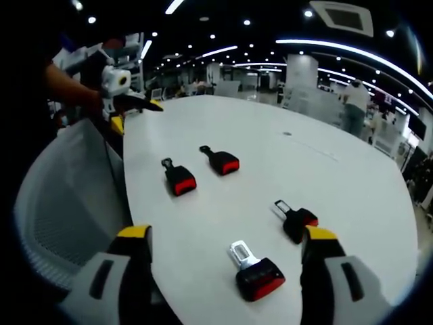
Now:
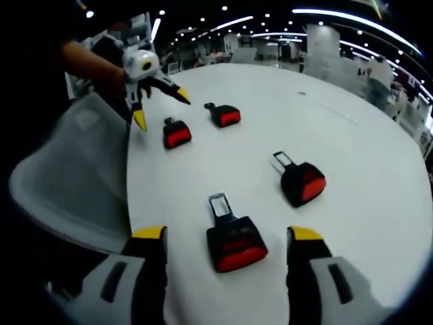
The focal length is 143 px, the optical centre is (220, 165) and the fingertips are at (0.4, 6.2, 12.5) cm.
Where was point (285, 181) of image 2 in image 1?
[287, 225]
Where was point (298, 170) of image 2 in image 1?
[297, 215]
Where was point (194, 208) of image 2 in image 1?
[216, 256]
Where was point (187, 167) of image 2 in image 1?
[198, 217]
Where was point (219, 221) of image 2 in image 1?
[243, 264]
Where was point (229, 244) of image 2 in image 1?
[258, 280]
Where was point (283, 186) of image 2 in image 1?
[286, 229]
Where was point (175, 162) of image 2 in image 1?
[185, 212]
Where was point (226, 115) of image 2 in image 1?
[227, 164]
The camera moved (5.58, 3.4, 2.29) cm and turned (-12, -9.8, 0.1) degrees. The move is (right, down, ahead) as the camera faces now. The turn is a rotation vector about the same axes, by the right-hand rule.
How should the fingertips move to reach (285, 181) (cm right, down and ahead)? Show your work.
In image 1: (287, 225)
Lens distortion: too large to triangulate
Depth: about 16.2 cm
Right of the camera: about 7.9 cm
Down from the camera: about 1.9 cm
From the fingertips = (right, down, depth) - fingertips = (7.9, 1.9, 16.2) - (0.4, 6.2, 12.5) = (7.5, -4.3, 3.7) cm
Between the fingers? no
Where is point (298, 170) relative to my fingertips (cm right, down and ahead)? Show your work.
In image 1: (297, 215)
Lens distortion: too large to triangulate
Depth: about 15.3 cm
Right of the camera: about 9.3 cm
Down from the camera: about 0.5 cm
From the fingertips = (right, down, depth) - fingertips = (9.3, 0.5, 15.3) - (0.4, 6.2, 12.5) = (8.9, -5.7, 2.8) cm
Between the fingers? no
